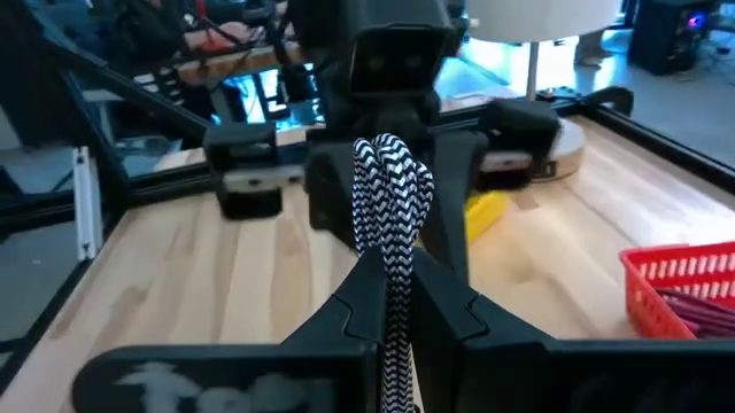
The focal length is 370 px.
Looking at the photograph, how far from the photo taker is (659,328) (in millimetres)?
249

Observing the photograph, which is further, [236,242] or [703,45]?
[703,45]

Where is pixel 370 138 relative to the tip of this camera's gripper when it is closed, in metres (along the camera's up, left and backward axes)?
(0.054, 0.007, -0.089)

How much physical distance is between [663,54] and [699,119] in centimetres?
91.2

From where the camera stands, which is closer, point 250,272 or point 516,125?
point 516,125

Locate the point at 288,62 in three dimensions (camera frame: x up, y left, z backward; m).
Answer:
(0.563, 0.299, -1.469)

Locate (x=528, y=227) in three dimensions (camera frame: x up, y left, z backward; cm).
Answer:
(-2.4, -17.4, -39.4)

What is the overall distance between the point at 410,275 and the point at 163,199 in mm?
567

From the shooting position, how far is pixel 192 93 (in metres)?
1.621

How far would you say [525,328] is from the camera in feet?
0.210

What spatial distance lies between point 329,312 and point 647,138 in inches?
22.33

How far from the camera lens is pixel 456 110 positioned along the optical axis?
639 millimetres

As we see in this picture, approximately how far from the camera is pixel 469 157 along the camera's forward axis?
179 mm

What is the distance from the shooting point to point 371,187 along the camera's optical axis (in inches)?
4.00

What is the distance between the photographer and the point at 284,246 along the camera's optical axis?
43.3 centimetres

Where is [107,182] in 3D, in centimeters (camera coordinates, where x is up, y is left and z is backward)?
(3.2, 36.6, -52.7)

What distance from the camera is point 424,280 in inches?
3.37

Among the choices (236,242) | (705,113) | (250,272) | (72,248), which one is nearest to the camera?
(250,272)

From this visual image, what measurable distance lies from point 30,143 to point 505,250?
147.96 inches

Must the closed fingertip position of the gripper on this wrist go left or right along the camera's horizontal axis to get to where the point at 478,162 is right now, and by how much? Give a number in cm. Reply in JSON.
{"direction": "right", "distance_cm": 4.6}

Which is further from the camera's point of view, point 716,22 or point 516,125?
point 716,22

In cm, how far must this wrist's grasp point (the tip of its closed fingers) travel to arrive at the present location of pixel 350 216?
7.4

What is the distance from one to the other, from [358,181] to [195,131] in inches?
18.88

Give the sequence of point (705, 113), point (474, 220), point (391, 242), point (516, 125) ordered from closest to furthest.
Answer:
point (391, 242), point (516, 125), point (474, 220), point (705, 113)

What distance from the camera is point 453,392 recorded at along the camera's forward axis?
0.220 feet

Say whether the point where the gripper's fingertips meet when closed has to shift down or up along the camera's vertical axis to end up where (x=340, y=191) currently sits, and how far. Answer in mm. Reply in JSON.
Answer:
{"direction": "up", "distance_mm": 25}

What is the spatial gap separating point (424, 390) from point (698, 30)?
388.5 cm
